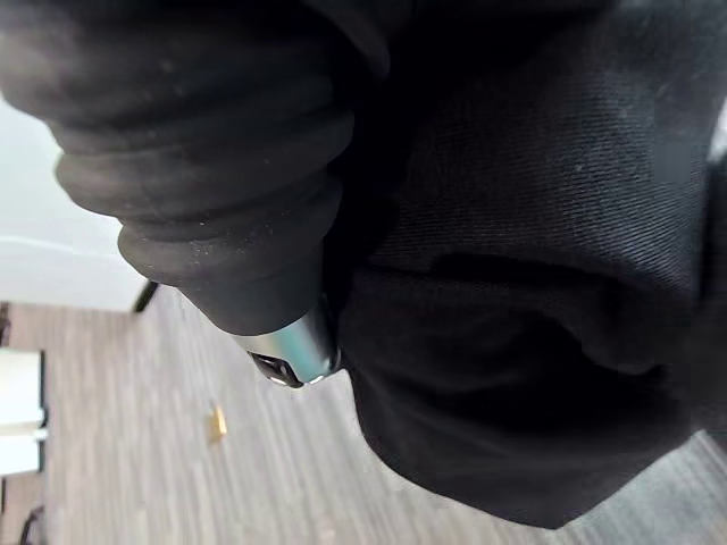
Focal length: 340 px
Okay, point (x=242, y=455) versus point (x=248, y=227): which one's closer to the camera? point (x=248, y=227)
distance from camera to point (x=252, y=419)? about 1068 millimeters
Which is the more faraway one, point (x=103, y=187) or point (x=426, y=527)? point (x=426, y=527)
I need to know if point (x=159, y=206) is closer than 20 millimeters to the camera. no
